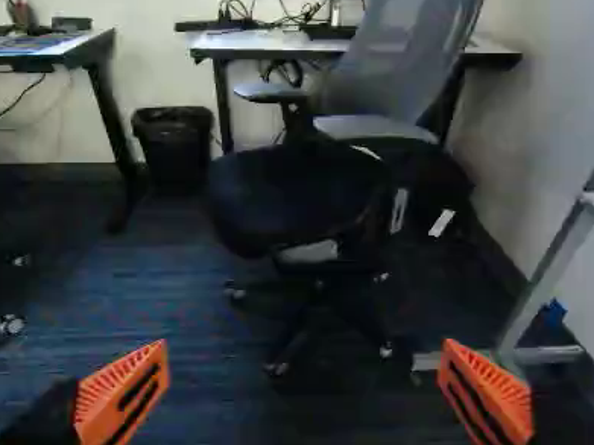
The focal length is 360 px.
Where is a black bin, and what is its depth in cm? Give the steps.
Position in the image: (172, 148)
Endpoints: (172, 107), (172, 195)
Span in the image = 195 - 107 = 88 px
Real span: about 45.3 cm
Depth = focal length * real span / span in the image = 360 * 45.3 / 88 = 185.3 cm
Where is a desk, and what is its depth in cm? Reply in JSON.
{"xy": [240, 43], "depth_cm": 136.4}
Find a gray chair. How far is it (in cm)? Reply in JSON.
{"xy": [401, 34], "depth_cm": 86.5}
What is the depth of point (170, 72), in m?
1.812
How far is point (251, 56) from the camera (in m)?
1.329
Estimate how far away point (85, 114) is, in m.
1.927
